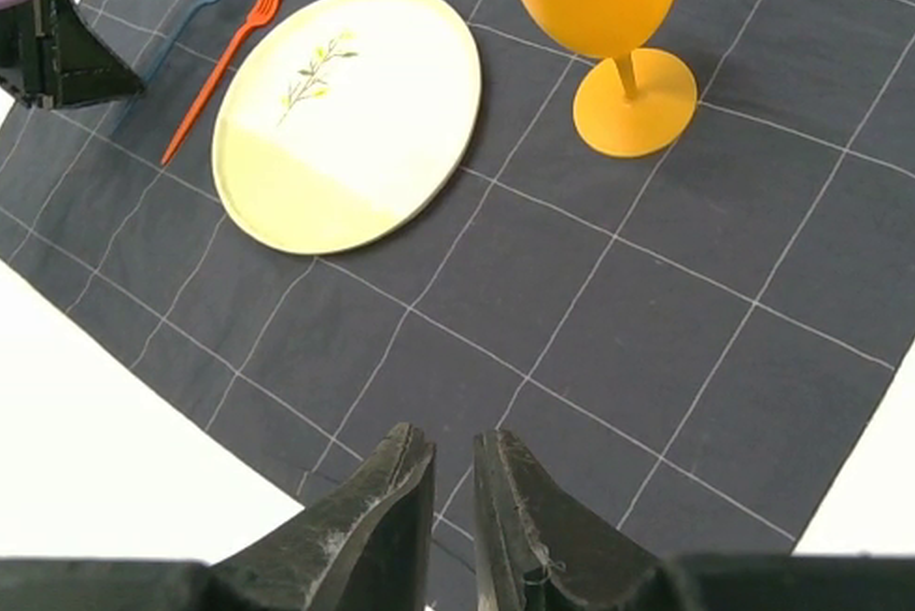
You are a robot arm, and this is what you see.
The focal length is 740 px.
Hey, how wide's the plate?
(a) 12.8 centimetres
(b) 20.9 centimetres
b

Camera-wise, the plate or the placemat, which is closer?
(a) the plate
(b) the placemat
b

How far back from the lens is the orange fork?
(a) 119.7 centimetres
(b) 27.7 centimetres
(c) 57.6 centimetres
c

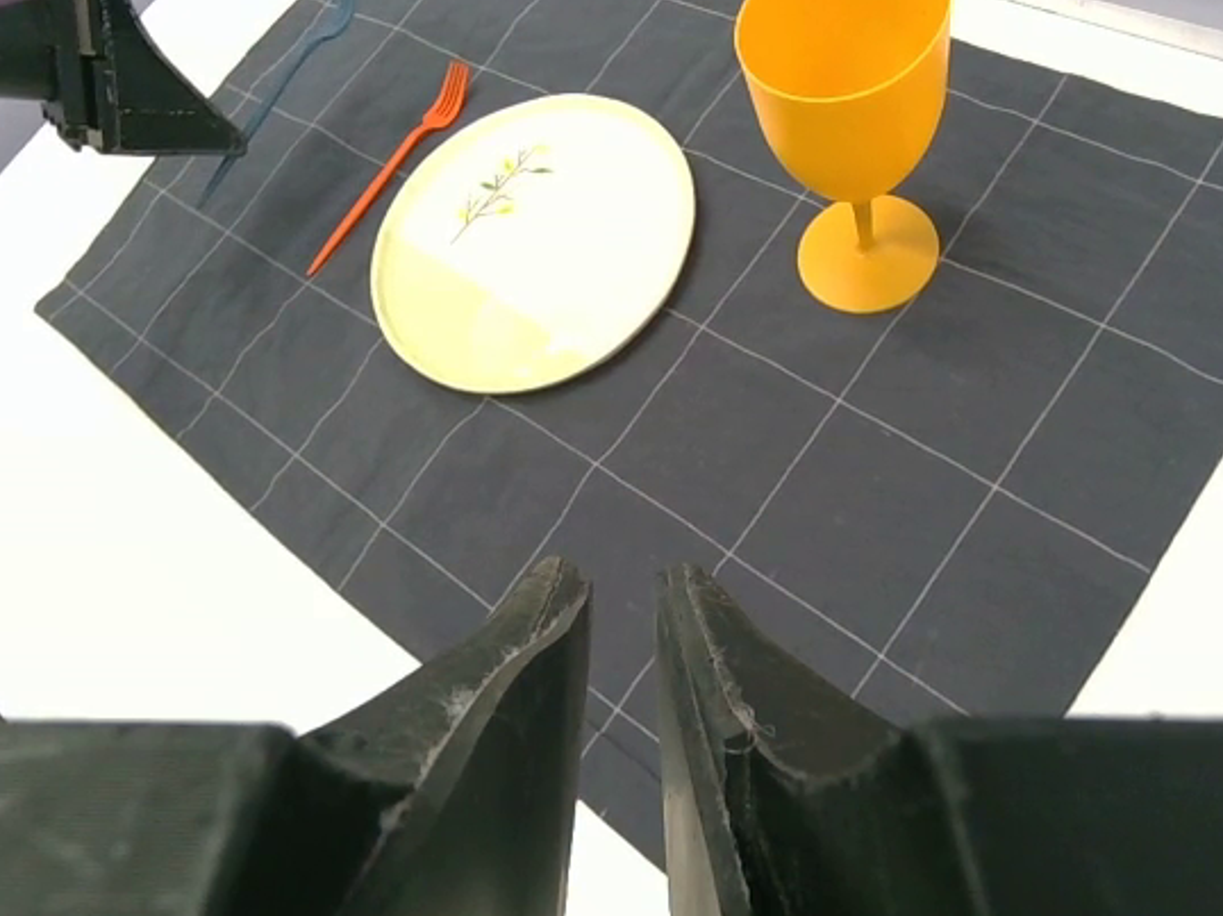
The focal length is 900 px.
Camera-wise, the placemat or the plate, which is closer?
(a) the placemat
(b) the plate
a

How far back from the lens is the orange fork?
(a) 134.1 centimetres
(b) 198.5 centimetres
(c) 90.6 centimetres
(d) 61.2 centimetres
d

